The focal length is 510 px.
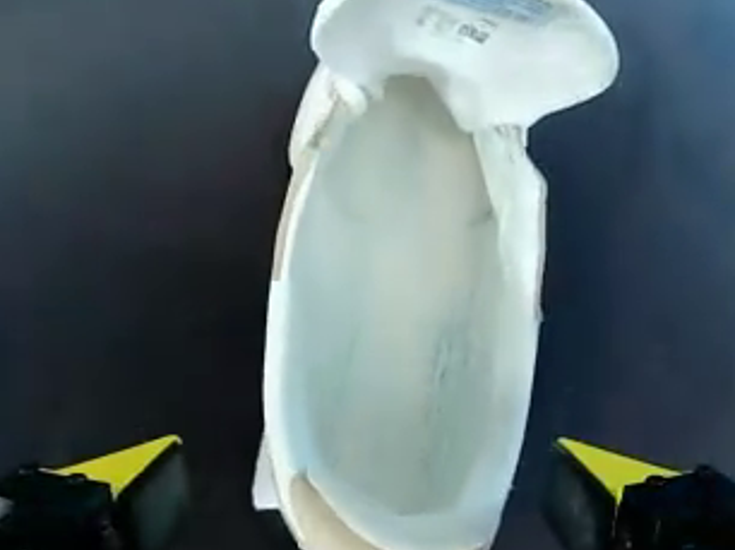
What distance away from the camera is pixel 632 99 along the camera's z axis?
0.32 m

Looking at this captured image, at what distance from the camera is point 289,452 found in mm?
130

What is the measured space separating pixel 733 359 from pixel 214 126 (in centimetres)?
34.9

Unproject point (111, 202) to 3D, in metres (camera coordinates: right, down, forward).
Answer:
(-0.137, -0.037, 0.245)

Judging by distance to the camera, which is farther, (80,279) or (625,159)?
(625,159)

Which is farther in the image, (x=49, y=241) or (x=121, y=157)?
(x=121, y=157)

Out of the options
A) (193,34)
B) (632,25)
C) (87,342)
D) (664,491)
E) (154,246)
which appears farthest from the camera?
(632,25)

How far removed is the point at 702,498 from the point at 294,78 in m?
0.29

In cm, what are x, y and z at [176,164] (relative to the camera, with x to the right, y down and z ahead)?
(-10.4, -5.9, 25.8)

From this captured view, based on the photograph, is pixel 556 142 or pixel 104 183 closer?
pixel 104 183

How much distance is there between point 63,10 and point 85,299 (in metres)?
0.23

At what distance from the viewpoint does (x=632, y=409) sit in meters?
0.24

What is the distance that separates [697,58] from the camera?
359 millimetres

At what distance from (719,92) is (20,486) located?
502 mm

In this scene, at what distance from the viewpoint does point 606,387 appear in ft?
0.81

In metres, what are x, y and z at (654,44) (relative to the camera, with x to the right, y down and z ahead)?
(0.246, -0.195, 0.352)

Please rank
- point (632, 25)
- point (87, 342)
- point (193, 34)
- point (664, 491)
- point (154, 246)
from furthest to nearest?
1. point (632, 25)
2. point (193, 34)
3. point (154, 246)
4. point (87, 342)
5. point (664, 491)

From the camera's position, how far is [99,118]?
10.29 inches

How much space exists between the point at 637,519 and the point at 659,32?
446mm

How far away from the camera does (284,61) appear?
29.1cm

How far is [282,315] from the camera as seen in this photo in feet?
0.47

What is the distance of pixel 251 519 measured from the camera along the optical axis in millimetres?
205

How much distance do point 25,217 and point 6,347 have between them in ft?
0.24
